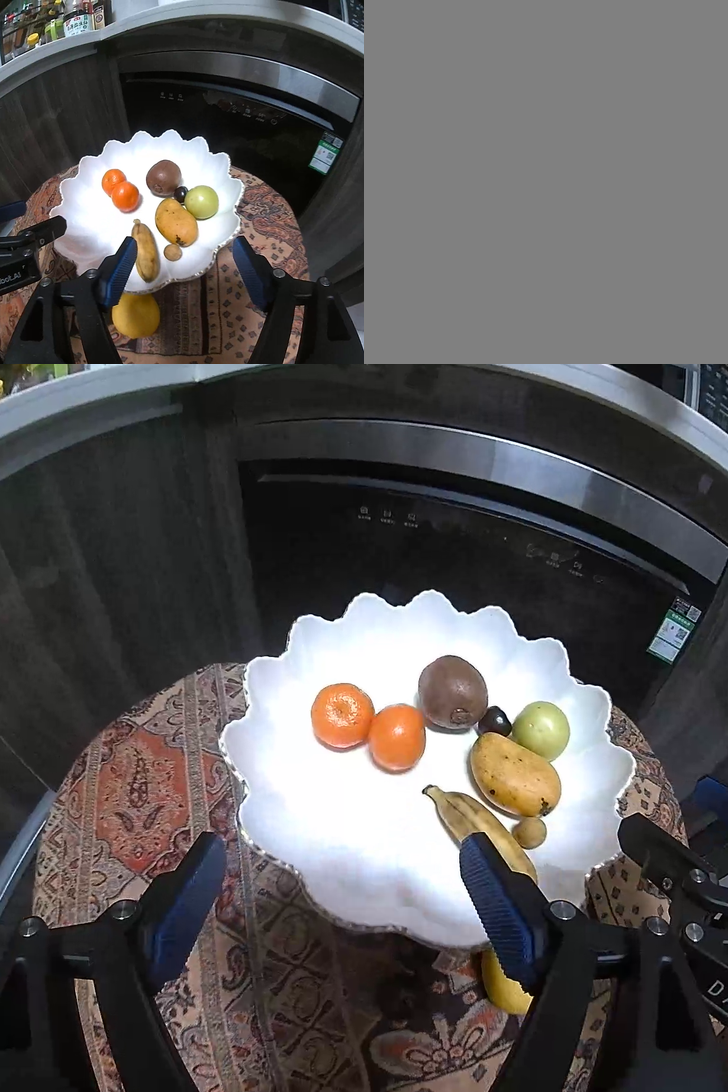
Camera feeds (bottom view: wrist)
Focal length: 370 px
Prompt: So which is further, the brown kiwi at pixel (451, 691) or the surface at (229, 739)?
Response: the brown kiwi at pixel (451, 691)

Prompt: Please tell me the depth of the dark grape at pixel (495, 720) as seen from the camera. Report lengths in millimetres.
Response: 276 millimetres

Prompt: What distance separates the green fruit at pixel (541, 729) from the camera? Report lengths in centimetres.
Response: 25.0 centimetres

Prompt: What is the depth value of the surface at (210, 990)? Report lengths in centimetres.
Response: 16.8 centimetres

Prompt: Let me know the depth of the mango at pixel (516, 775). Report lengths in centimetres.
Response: 23.4 centimetres

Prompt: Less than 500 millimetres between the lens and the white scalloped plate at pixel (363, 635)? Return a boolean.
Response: true

